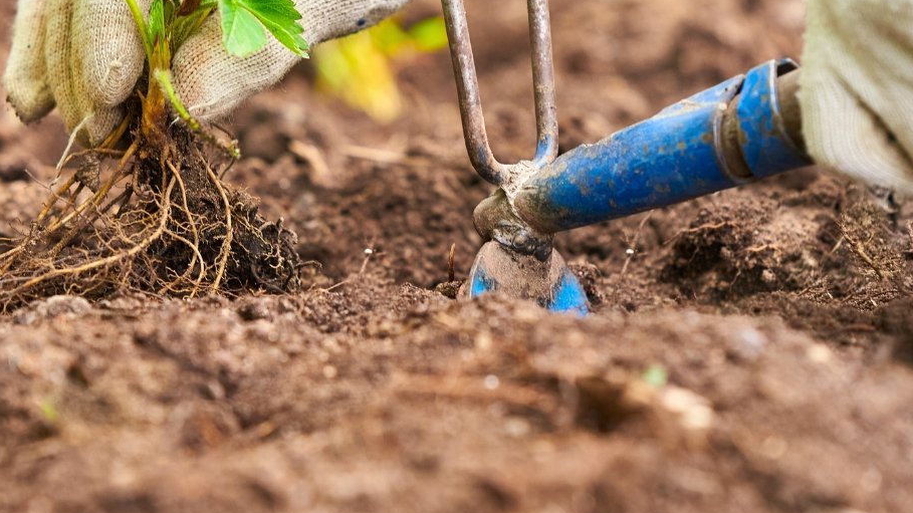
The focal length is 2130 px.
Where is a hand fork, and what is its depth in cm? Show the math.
Location: (608, 165)
Opposite edges: (460, 97), (808, 165)
Span in the image = sqrt((808 - 460)^2 + (165 - 97)^2) = 355 px
Physical span ≈ 13.1 cm
Distance from the camera = focal length * physical span / span in the image = 2130 * 13.1 / 355 = 78.6 cm
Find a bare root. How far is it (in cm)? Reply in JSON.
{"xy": [142, 229], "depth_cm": 86.3}
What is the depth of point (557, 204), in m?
0.796
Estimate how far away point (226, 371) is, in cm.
74.5
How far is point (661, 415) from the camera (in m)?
0.679
